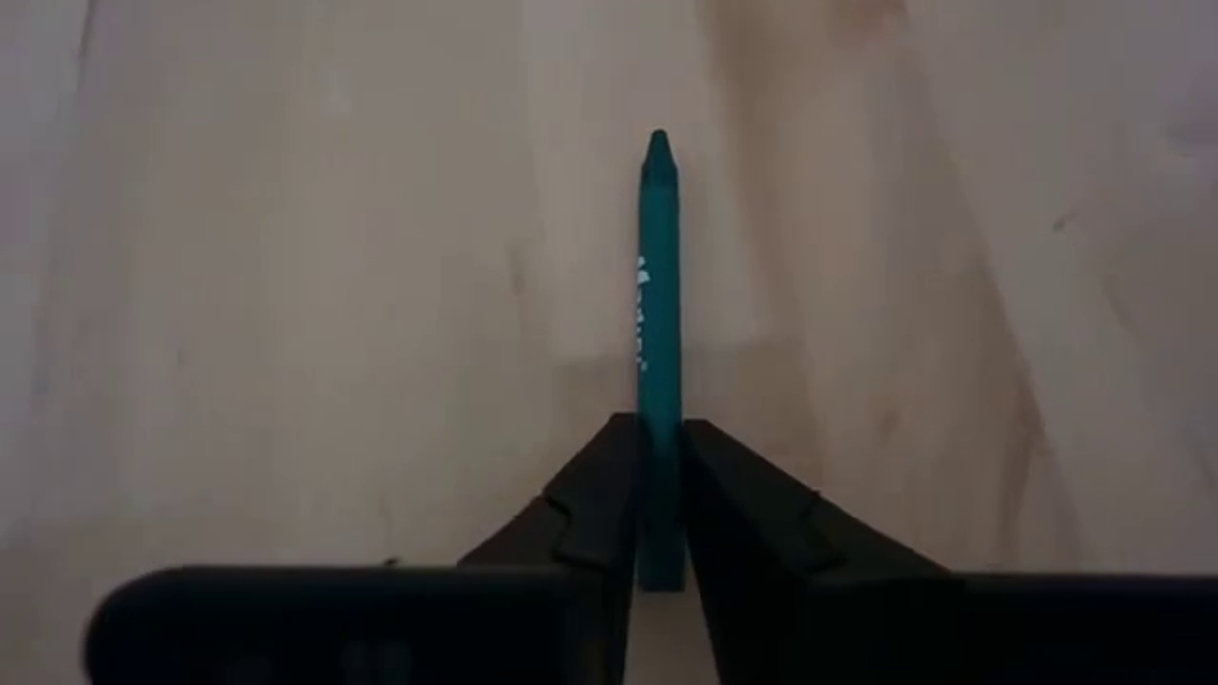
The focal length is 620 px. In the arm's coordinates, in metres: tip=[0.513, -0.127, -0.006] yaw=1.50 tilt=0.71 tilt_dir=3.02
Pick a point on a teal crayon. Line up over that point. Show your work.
Teal crayon: pixel (657, 295)
Spot straight below the gripper: (669, 456)
Gap right in the image ≈ -0.003 m
Gap up in the image ≈ 0.027 m
Image right, in the arm's axes = (cos(yaw), sin(yaw)) = (cos(1.50), sin(1.50)) = (0.071, 0.997)
Image up, in the arm's axes = (-sin(yaw), cos(yaw)) = (-0.997, 0.071)
Move = gap right × image right + gap up × image up = -0.003 × (0.071, 0.997) + 0.027 × (-0.997, 0.071) = (-0.027, -0.001) m
New position = tip + move = (0.513, -0.127) + (-0.027, -0.001) = (0.486, -0.128) m
Distance to move = √((-0.027)² + (-0.001)²) = 0.027 m
Already lined up (within 0.02 m)? 0.027 ≥ 0.02, so no
